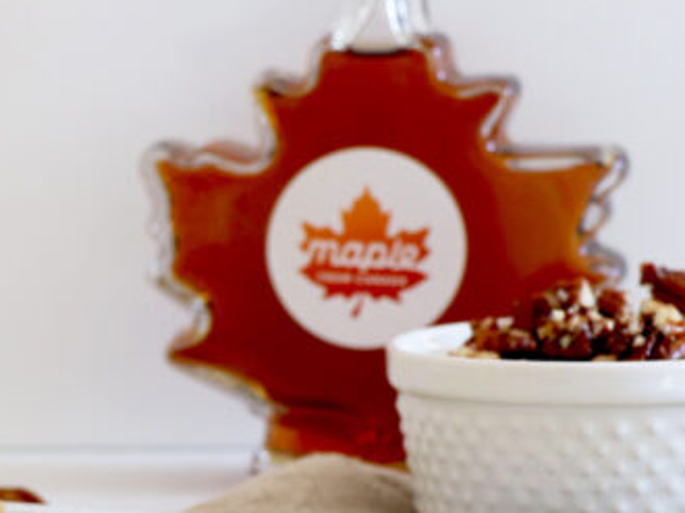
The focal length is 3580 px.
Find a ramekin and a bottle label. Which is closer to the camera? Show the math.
Ramekin: pixel (625, 439), depth ≈ 80.8 cm
Bottle label: pixel (366, 246), depth ≈ 97.0 cm
Compare the depths: 80.8 < 97.0
Closer: ramekin
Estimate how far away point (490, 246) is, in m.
0.962
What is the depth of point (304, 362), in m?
0.986
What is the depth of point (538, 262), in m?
0.959
